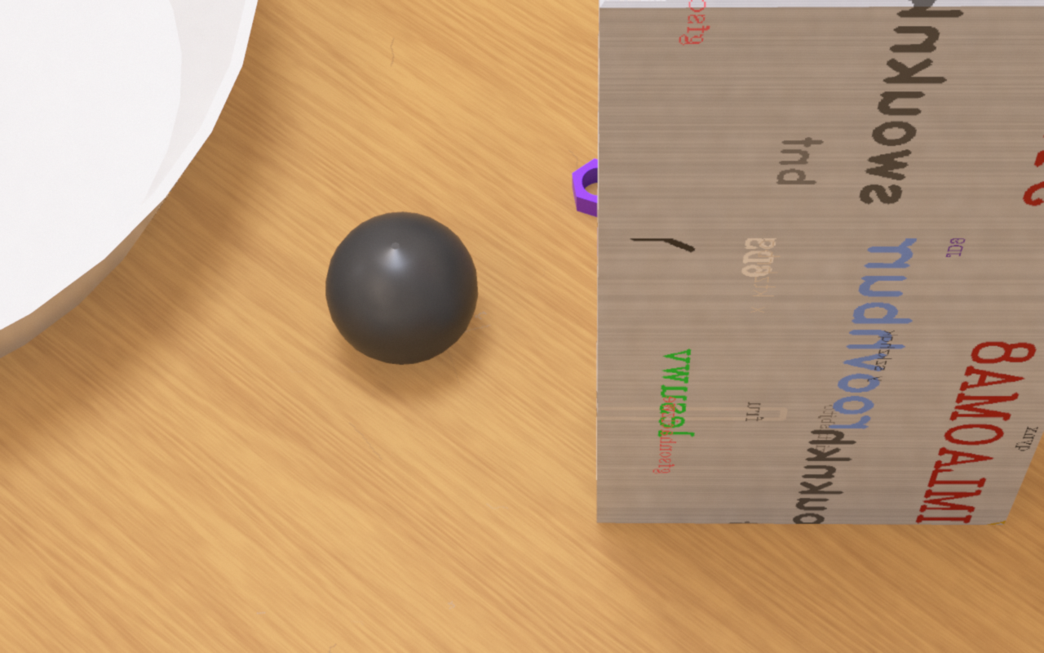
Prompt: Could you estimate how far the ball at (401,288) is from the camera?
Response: approx. 45.1 centimeters

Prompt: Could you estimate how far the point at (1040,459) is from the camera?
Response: approx. 46.1 centimeters

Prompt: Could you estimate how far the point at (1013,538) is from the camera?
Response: approx. 45.1 centimeters

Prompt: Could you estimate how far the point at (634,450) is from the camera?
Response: approx. 42.4 centimeters

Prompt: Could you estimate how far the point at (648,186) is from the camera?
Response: approx. 33.9 centimeters

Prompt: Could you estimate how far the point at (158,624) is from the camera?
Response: approx. 44.6 centimeters

